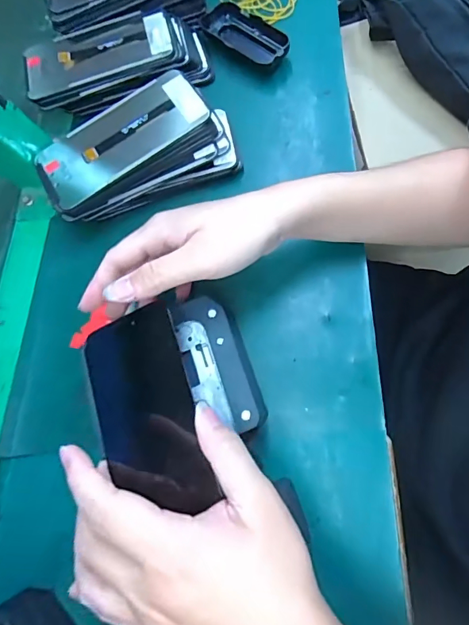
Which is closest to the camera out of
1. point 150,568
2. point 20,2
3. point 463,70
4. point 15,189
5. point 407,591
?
point 150,568

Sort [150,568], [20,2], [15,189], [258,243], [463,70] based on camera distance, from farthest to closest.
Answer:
[20,2], [15,189], [463,70], [258,243], [150,568]

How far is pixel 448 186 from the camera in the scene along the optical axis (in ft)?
1.07

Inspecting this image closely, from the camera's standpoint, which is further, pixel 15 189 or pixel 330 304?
pixel 15 189

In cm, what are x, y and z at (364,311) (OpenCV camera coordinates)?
(11.6, -0.3, 36.7)

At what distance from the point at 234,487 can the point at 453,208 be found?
27.3 centimetres

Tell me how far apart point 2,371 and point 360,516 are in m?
0.32

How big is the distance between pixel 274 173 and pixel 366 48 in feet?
0.77

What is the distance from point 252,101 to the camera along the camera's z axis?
42.5cm

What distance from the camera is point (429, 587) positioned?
46.4 centimetres

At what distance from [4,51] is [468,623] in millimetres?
803

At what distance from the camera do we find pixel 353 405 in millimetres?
357

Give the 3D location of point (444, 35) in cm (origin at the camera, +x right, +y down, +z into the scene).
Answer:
(22.6, -29.8, 36.6)

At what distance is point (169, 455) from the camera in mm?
355

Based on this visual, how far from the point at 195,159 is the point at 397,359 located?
305 millimetres

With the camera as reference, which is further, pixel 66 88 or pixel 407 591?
pixel 66 88

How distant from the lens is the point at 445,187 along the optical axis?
1.072 ft

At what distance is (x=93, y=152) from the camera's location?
38.3 centimetres

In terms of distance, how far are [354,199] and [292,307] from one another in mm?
115

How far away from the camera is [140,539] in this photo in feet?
0.85

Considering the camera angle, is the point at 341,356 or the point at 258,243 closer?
the point at 258,243

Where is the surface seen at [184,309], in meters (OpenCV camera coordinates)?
(-0.036, -0.007, 0.350)

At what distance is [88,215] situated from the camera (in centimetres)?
40.5
